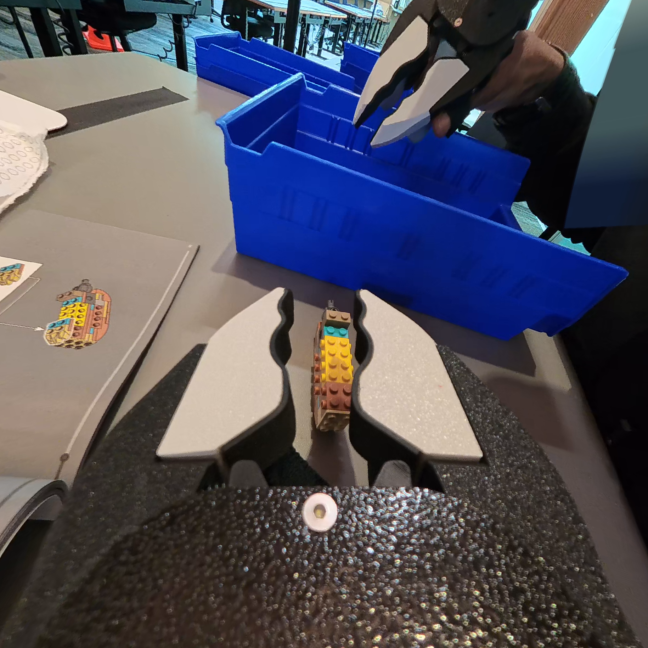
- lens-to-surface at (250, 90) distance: 52.6 centimetres
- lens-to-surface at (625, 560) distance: 17.3 centimetres
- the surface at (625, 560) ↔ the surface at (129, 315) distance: 33.8 centimetres
